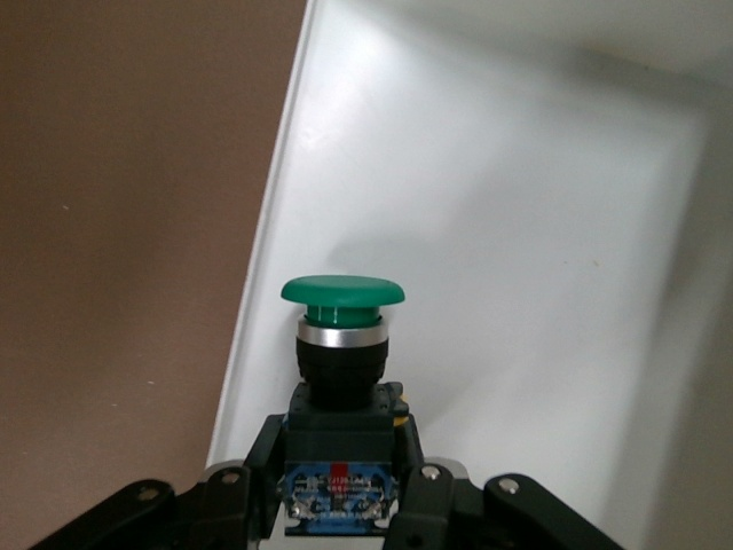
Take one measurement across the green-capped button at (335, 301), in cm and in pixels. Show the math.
Actual size ≈ 3.2 cm
Opposite edges: (293, 301), (400, 301)
Size in pixels = 400 - 293 = 107 px
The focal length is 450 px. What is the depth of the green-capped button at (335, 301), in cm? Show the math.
Distance = focal length * actual size / size in pixels = 450 * 3.2 / 107 = 13.5 cm
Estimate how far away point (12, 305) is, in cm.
24.8
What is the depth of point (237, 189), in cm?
25.0
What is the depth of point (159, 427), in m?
0.26
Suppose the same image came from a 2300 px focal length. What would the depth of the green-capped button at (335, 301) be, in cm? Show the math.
Distance = focal length * actual size / size in pixels = 2300 * 3.2 / 107 = 68.8 cm
